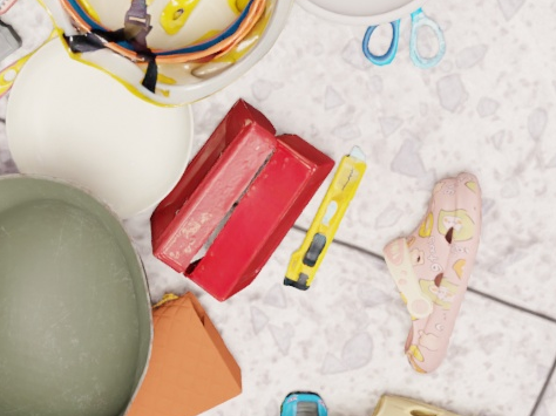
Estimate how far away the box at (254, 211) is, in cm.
99.0
